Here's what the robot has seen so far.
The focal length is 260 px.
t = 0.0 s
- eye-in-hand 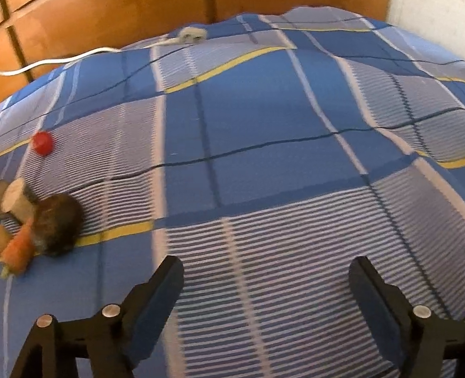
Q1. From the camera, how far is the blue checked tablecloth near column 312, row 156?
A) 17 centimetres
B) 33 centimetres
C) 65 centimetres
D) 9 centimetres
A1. A

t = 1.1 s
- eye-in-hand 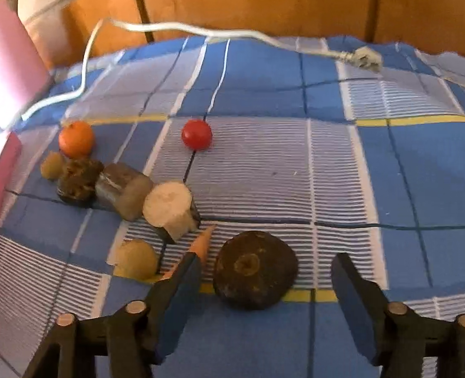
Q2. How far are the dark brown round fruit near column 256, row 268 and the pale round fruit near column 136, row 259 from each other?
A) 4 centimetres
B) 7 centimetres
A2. B

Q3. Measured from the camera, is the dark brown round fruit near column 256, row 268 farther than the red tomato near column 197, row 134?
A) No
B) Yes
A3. A

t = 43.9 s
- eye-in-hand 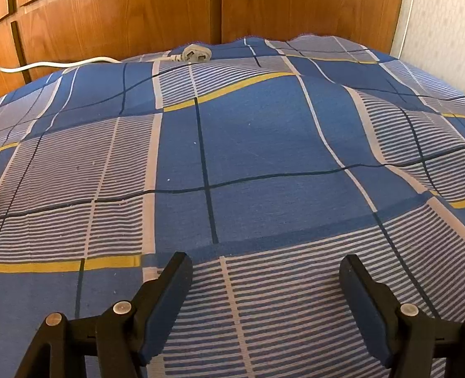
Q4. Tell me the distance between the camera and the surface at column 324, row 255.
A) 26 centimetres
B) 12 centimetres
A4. B

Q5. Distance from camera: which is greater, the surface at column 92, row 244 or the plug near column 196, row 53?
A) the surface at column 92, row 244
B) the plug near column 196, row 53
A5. B

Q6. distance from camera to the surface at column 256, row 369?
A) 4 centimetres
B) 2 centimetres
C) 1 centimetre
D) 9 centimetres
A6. D

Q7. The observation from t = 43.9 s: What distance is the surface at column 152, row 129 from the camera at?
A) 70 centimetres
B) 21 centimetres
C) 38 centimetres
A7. B

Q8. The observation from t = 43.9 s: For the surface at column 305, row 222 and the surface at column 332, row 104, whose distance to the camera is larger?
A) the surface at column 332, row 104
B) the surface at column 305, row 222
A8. A

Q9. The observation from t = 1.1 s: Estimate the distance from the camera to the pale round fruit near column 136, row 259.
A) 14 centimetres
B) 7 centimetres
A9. A

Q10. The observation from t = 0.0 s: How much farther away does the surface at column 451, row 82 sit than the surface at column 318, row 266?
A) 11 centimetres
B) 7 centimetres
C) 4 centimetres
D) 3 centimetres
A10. A

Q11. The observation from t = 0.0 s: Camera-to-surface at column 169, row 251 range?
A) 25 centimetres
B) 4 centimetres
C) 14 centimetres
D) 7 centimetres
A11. C

